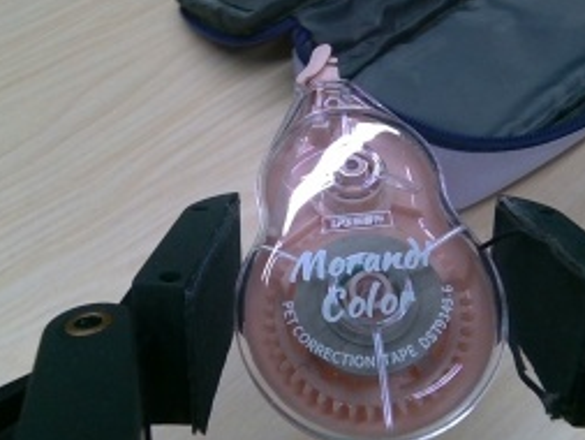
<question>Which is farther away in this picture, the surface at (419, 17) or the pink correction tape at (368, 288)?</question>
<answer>The surface at (419, 17)</answer>
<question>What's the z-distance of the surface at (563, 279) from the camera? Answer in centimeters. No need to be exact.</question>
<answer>Roughly 7 centimeters</answer>
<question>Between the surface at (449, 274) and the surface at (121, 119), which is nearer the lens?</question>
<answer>The surface at (449, 274)</answer>
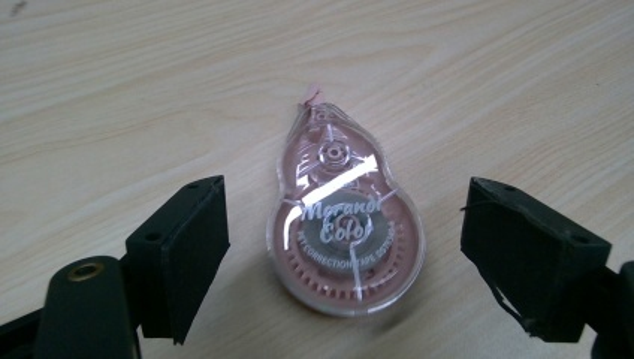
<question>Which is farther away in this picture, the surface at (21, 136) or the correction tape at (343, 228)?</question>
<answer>The surface at (21, 136)</answer>
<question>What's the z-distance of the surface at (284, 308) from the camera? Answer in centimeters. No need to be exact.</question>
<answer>Roughly 11 centimeters</answer>
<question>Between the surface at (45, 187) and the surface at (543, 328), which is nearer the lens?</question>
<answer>The surface at (543, 328)</answer>
